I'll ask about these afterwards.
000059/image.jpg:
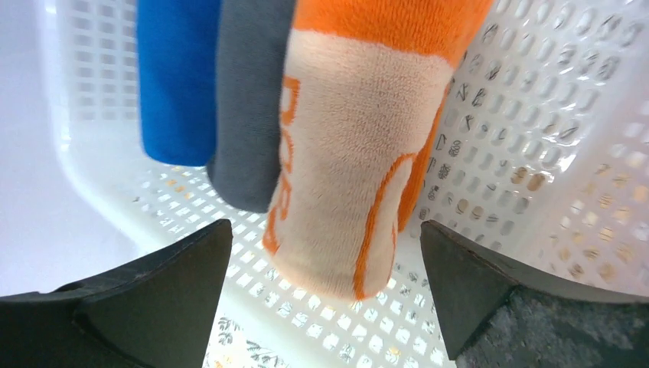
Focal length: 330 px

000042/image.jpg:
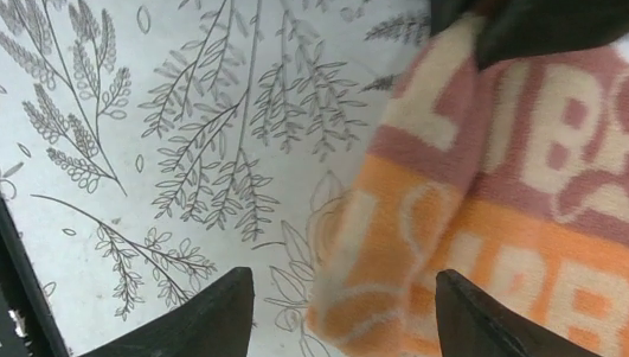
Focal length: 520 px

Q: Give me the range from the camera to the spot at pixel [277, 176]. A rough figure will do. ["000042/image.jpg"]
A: Depth: 19 cm.
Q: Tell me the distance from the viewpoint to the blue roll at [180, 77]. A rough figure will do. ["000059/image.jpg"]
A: Estimated at 21 cm.
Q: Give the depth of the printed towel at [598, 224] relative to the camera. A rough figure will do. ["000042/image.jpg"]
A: The depth is 19 cm.
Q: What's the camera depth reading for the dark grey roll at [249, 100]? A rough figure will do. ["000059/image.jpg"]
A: 19 cm.
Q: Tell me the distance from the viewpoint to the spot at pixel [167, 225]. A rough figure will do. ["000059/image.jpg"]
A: The spot at pixel [167, 225] sits about 23 cm away.
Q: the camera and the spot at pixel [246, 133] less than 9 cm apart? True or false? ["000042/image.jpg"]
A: false
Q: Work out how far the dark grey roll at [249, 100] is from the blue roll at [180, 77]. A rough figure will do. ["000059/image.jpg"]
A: I get 6 cm.
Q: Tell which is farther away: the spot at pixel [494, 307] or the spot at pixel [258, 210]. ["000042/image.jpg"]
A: The farther one is the spot at pixel [258, 210].
